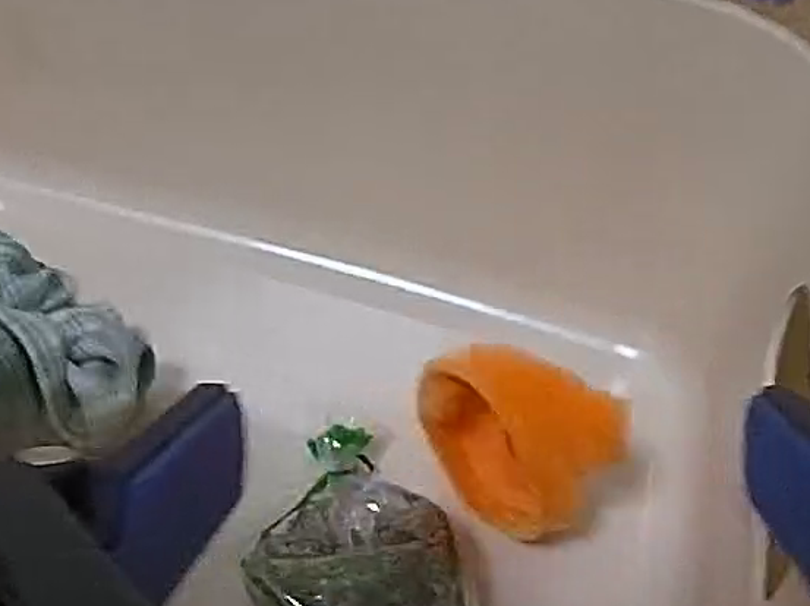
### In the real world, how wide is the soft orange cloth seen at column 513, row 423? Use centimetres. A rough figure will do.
about 5 centimetres

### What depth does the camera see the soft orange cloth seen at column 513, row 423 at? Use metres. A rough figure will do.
about 0.25 metres

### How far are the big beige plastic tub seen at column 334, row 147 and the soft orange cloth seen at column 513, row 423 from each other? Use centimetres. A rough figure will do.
about 11 centimetres

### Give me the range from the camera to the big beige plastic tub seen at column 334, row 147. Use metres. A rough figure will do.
about 0.32 metres

